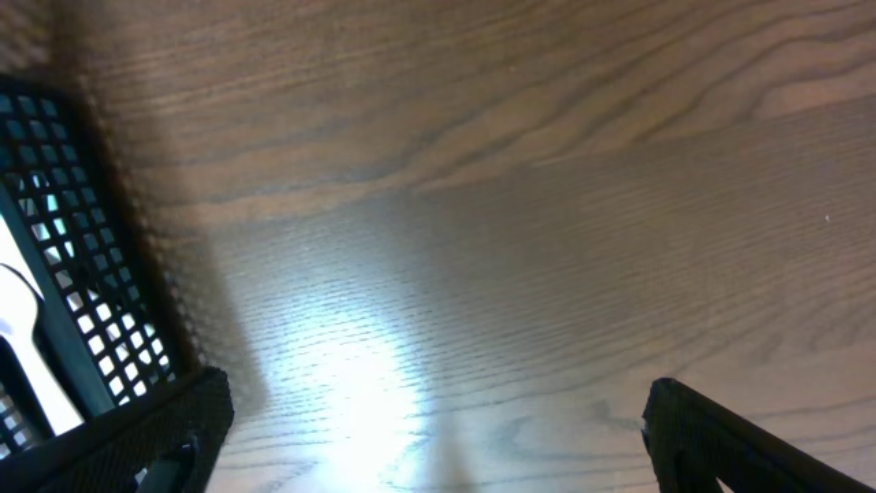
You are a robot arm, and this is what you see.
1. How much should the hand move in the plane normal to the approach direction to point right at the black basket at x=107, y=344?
Left 17.8 cm and down 7.7 cm
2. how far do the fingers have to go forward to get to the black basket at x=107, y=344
About 12.2 cm
